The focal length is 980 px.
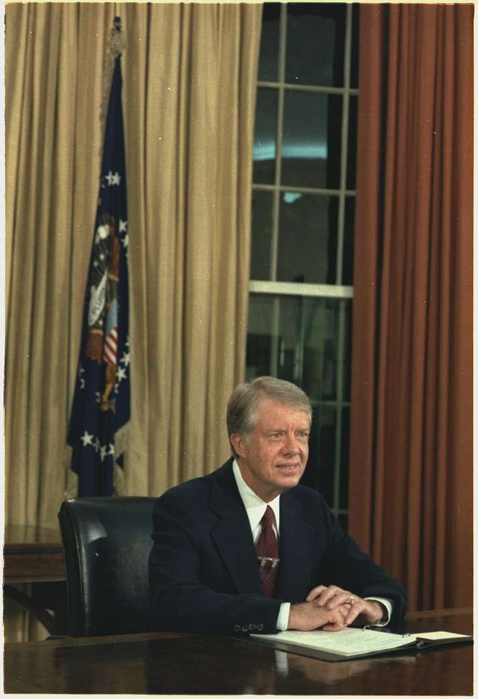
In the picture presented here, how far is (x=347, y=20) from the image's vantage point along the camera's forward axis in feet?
18.4

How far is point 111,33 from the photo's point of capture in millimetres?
4969

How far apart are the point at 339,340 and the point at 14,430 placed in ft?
6.21

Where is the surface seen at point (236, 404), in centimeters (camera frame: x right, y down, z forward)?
(-1, 16, 292)

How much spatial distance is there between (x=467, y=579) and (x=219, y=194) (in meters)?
2.46

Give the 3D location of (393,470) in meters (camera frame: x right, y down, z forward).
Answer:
(0.84, 0.66, 5.36)

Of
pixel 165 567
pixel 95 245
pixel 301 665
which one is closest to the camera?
pixel 301 665

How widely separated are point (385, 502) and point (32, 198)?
2.47m

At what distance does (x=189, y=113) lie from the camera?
5105 mm

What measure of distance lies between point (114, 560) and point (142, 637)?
46 centimetres

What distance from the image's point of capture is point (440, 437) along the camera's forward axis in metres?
5.33

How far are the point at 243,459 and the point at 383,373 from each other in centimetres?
257

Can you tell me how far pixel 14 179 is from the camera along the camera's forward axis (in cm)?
486

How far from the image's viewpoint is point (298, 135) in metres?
5.64

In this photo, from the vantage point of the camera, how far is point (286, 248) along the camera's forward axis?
5574 millimetres

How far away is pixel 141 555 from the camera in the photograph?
2840 millimetres

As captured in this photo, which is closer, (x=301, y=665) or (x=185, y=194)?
(x=301, y=665)

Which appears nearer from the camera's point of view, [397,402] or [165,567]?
[165,567]

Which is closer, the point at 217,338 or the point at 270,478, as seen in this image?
the point at 270,478

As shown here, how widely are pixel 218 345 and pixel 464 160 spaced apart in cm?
171

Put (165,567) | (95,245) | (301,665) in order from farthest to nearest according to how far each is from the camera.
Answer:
(95,245)
(165,567)
(301,665)

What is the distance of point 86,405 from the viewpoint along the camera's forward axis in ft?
15.6

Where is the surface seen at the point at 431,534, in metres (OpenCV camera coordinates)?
(1.06, 1.01, 5.36)
